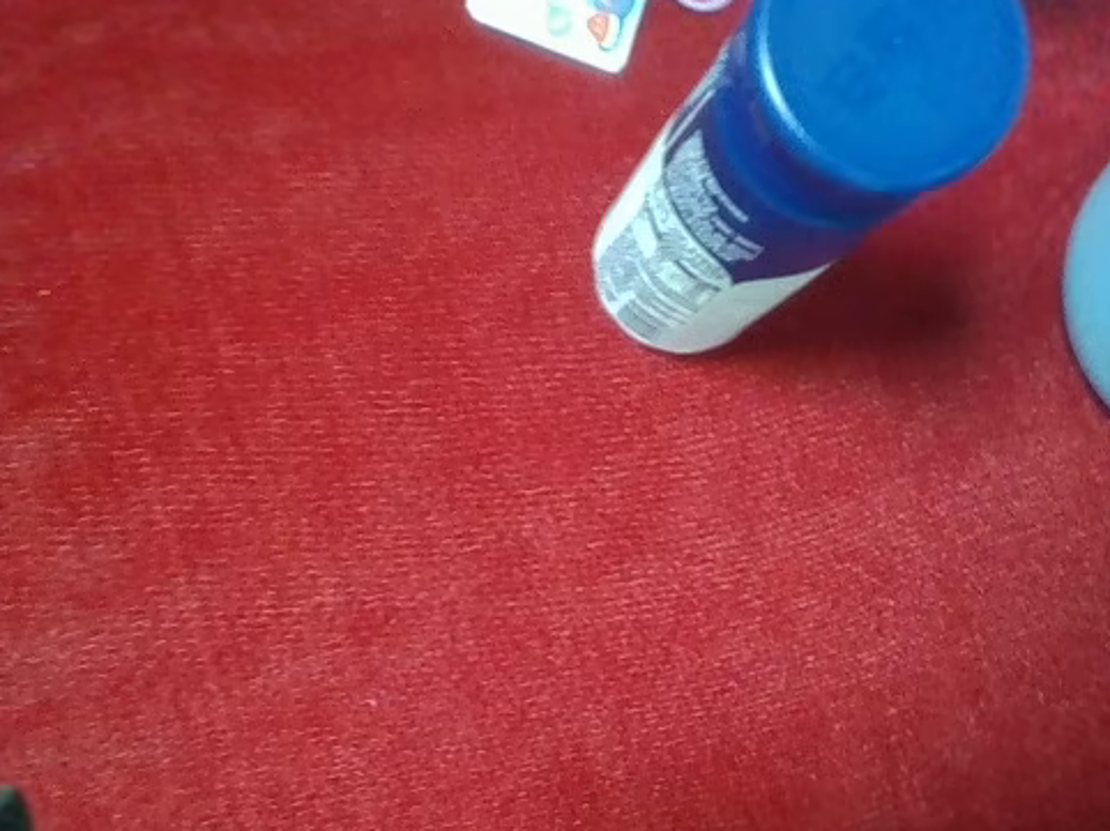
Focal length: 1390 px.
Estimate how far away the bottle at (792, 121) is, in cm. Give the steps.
Physical size ≈ 4.3 cm
Edges: (733, 37), (868, 229)
Apparent size = √((868 − 733)² + (229 − 37)²) = 235 px
Depth = focal length × physical size ÷ apparent size = 1390 × 4.3 ÷ 235 = 25.4 cm
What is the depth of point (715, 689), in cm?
40.8
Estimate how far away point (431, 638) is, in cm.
39.6
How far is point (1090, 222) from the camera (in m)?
0.399
